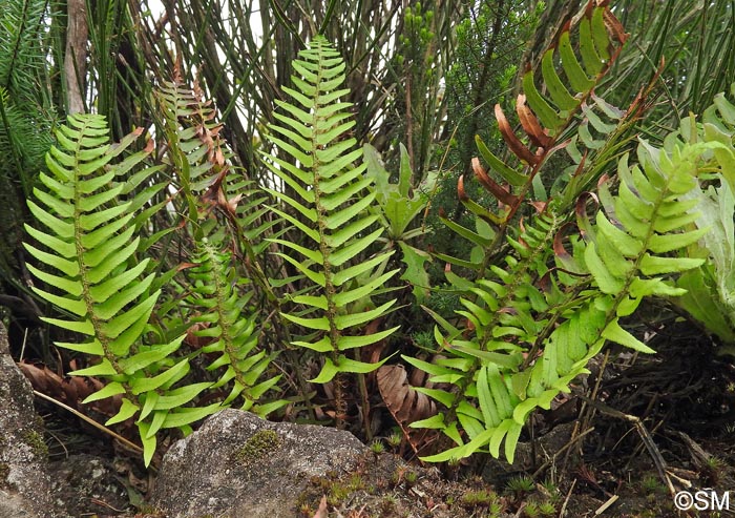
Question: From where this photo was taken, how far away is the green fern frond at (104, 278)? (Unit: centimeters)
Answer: 110.4 centimeters

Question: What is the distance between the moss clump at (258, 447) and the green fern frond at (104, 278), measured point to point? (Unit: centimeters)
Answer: 25.6 centimeters

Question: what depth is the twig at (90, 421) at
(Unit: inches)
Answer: 42.8 inches

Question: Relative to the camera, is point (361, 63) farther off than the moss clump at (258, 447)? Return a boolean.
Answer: true

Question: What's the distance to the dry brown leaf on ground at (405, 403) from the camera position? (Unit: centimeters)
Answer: 113.4 centimeters

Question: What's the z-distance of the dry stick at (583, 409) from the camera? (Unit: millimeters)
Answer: 1168 millimeters

